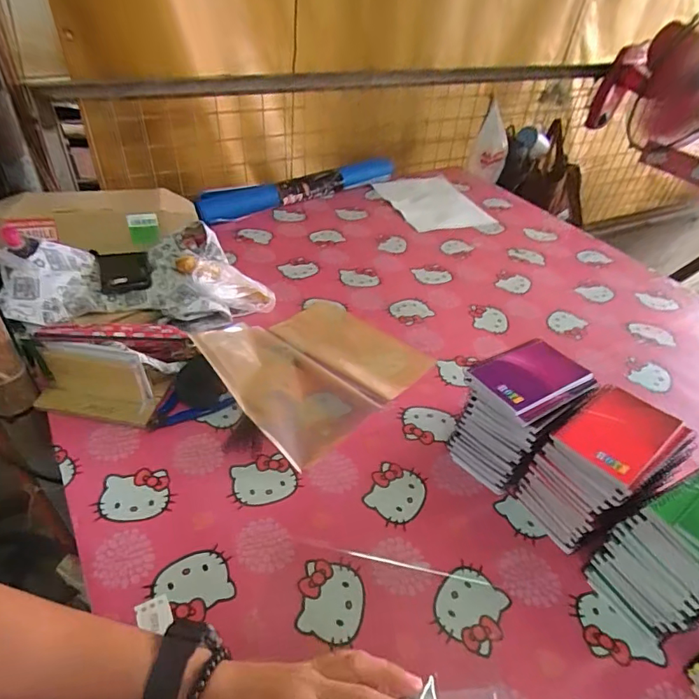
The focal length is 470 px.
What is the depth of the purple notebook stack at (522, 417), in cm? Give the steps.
Edges: (558, 350), (458, 465)
Real size: about 19.3 cm
Size in the image = sqrt((558 - 458)^2 + (465 - 350)^2) = 152 px
Distance = focal length * real size / size in the image = 470 * 19.3 / 152 = 59.7 cm
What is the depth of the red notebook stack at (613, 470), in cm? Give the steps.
Edges: (539, 528), (663, 411)
Real size: about 19.7 cm
Size in the image = sqrt((663 - 539)^2 + (528 - 411)^2) = 170 px
Distance = focal length * real size / size in the image = 470 * 19.7 / 170 = 54.5 cm
